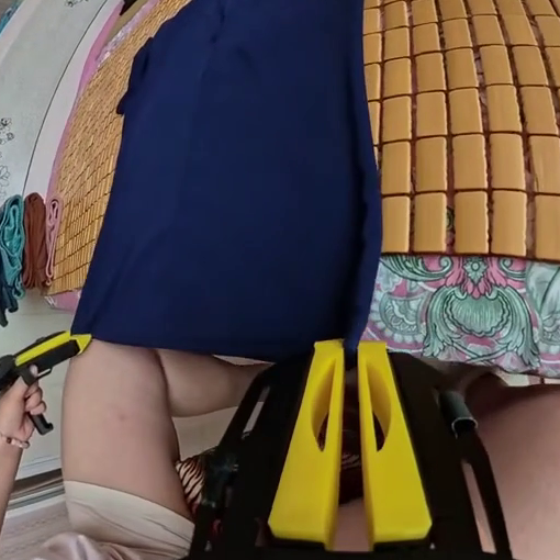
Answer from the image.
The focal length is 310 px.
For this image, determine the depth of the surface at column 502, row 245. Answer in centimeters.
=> ~16.1 cm
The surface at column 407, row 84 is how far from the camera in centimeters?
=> ~21.7 cm
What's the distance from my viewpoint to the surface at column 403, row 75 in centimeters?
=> ~22.1 cm
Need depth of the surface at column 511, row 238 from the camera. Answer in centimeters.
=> ~15.7 cm
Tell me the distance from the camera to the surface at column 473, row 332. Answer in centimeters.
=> ~18.0 cm
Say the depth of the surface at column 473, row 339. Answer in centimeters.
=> ~18.2 cm
